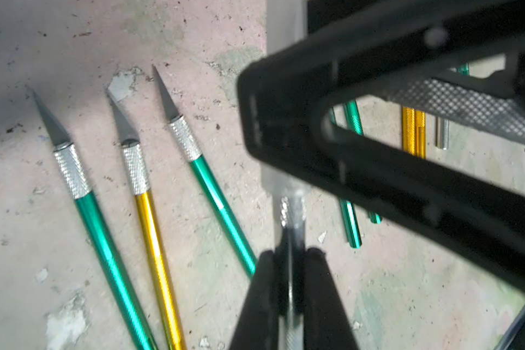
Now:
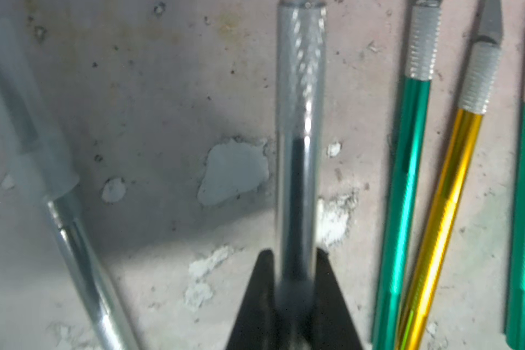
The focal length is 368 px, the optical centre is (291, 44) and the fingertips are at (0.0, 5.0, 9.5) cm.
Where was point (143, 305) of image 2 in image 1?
out of view
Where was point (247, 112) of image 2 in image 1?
out of view
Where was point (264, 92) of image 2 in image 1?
out of view
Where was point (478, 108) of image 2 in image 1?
[141, 188]
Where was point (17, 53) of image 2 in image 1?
out of view
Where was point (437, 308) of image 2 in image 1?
[199, 327]
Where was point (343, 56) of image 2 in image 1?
[14, 210]
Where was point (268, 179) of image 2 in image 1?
out of view
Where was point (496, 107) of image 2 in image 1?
[170, 173]
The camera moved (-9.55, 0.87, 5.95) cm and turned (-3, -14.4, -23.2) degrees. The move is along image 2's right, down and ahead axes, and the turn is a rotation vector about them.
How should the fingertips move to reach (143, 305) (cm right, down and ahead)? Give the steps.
Same point in image 1: out of view, so can't triangulate
Depth ≈ 10.5 cm
Right of the camera ≈ -4.2 cm
Down from the camera ≈ 7.0 cm
Offset = (right, down, depth) - fingertips = (-4.2, 7.0, 10.5) - (0.0, 5.0, 9.5) = (-4.2, 2.0, 1.0) cm
Would closing now pinch that exact spot? no
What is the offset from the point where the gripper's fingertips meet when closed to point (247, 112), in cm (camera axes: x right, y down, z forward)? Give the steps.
Same point in image 1: out of view, so can't triangulate
Depth ≈ 10.1 cm
Right of the camera ≈ -1.2 cm
Down from the camera ≈ 1.7 cm
Offset = (right, down, depth) - fingertips = (-1.2, 1.7, 10.1) - (0.0, 5.0, 9.5) = (-1.2, -3.3, 0.6) cm
Would closing now pinch that exact spot? no
